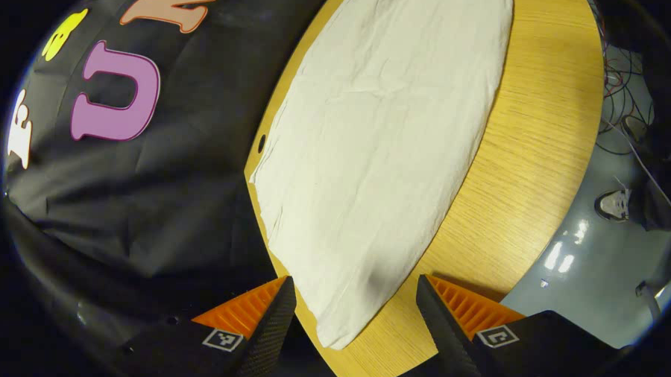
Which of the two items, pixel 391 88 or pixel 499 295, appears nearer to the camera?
pixel 499 295

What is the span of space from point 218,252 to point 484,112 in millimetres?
759

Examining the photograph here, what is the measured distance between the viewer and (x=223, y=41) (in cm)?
48.6

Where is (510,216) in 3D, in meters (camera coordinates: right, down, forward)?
(0.093, 0.018, 0.102)

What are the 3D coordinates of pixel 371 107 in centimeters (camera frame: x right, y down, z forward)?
(3.5, -9.0, 22.0)

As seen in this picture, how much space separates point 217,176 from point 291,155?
1.319ft

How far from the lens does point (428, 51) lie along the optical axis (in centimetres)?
16.4

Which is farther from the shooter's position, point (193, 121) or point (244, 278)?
point (244, 278)

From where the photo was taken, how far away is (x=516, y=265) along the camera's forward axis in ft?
0.30

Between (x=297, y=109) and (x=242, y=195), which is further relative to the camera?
(x=242, y=195)

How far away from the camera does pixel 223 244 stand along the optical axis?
0.67m

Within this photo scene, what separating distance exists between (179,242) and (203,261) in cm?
9.9

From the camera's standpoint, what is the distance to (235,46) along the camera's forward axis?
1.685 ft

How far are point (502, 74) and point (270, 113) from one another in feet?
1.96

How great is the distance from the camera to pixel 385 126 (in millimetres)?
199

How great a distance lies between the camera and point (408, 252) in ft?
0.51

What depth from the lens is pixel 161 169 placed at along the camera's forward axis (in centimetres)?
54.5

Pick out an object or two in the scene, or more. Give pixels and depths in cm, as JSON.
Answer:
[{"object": "booth wall", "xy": [161, 154], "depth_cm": 53.3}]
